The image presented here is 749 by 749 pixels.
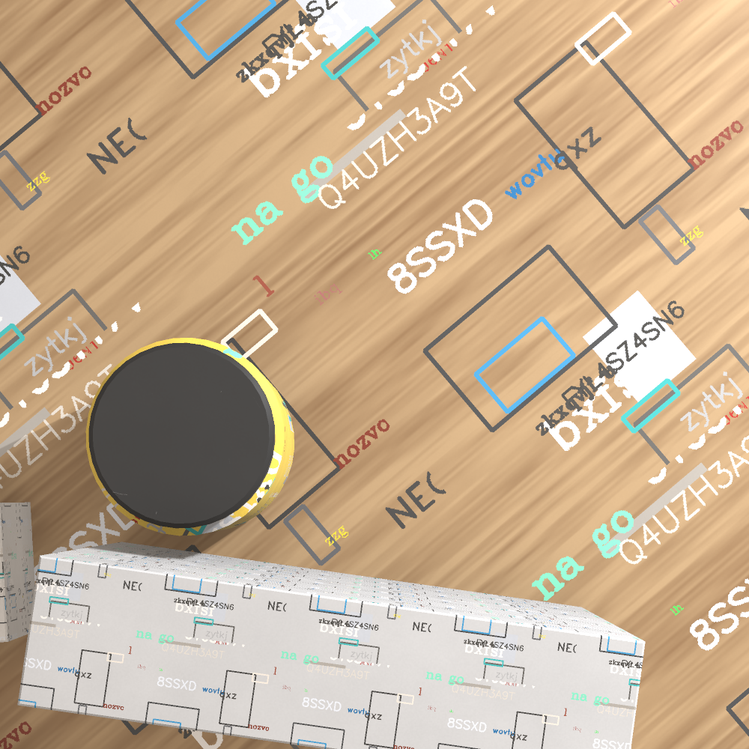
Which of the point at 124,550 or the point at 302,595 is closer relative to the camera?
the point at 302,595

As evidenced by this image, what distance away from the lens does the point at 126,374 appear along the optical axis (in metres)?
0.99

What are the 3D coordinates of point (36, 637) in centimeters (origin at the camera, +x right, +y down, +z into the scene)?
(-12.4, 9.7, 86.1)

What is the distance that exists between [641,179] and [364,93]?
0.467 ft

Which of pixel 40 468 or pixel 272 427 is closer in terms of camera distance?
pixel 272 427

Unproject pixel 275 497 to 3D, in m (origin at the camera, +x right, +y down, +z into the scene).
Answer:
(-0.048, 0.060, 1.133)

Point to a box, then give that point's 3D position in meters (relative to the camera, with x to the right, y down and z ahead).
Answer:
[320, 655], at (-0.020, 0.103, 0.861)

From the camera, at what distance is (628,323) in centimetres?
114.4

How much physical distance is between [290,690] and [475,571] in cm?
29.0

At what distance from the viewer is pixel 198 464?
0.99 meters

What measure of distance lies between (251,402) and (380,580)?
0.16m

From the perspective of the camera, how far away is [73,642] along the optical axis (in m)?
0.86

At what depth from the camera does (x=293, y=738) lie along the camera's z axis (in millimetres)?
859

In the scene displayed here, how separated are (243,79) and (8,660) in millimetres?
306

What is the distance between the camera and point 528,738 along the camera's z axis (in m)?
0.86

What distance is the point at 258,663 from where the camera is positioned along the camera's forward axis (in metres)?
0.86

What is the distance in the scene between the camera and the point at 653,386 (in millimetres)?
1142

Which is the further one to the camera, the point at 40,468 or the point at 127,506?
the point at 40,468
